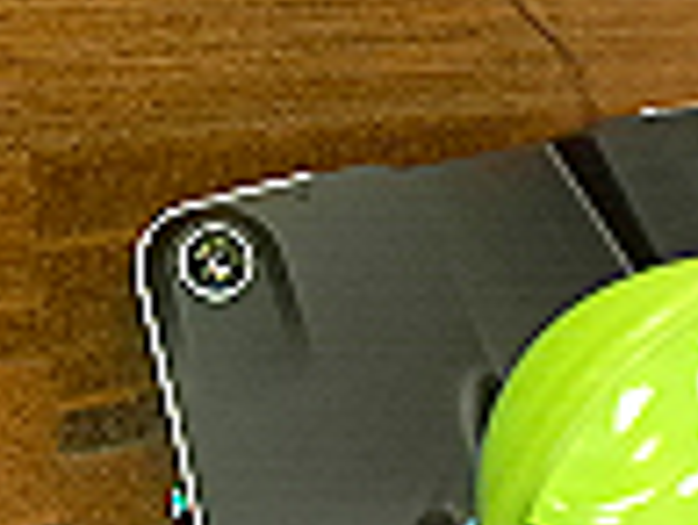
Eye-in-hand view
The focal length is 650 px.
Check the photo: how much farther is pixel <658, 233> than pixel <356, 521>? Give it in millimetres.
123 millimeters
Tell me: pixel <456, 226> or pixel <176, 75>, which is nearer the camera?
pixel <456, 226>
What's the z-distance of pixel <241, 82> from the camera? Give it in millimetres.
844 millimeters
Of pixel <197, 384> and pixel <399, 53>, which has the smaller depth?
pixel <197, 384>
